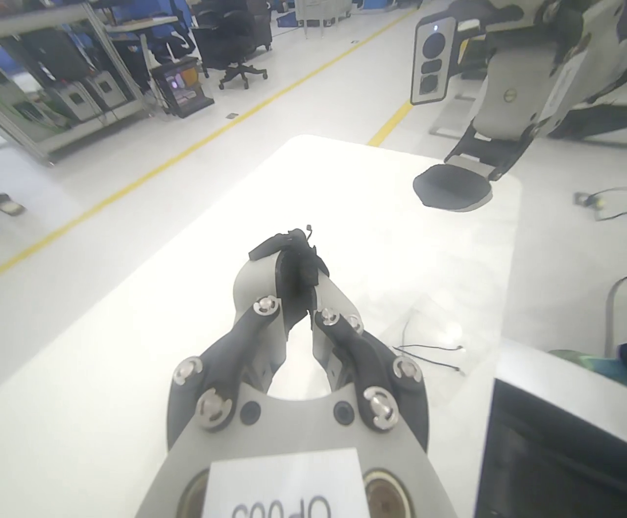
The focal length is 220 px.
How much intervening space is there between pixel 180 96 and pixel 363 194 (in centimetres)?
291.4

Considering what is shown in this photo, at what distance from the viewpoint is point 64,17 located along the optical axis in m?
1.893

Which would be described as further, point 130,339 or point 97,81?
point 97,81

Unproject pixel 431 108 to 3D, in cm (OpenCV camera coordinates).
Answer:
(120.8, -137.6, 202.8)

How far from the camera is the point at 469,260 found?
0.373 meters

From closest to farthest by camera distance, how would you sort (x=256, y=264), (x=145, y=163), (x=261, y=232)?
(x=256, y=264), (x=261, y=232), (x=145, y=163)

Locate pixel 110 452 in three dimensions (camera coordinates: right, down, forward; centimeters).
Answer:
(-23.8, 24.2, 27.2)

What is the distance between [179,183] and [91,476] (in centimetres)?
190.9

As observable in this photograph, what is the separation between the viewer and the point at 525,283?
39.23 inches

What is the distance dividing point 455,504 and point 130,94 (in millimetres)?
3624

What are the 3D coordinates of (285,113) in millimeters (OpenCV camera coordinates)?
(-172, -1525, 2315)

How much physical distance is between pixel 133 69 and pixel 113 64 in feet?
0.555

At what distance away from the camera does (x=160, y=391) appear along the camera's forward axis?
30.7cm

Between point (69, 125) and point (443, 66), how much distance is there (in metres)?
3.344

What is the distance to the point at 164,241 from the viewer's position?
4.765 feet

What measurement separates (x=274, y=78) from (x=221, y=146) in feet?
5.333

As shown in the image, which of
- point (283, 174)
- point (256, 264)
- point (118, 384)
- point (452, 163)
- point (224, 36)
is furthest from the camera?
point (224, 36)

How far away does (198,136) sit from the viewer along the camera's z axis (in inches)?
87.56

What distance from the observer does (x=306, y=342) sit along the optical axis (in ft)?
1.066

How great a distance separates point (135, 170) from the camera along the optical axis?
1.955 m

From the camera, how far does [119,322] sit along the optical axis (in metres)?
0.373

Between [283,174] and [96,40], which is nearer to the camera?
[283,174]

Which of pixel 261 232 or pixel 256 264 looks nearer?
pixel 256 264
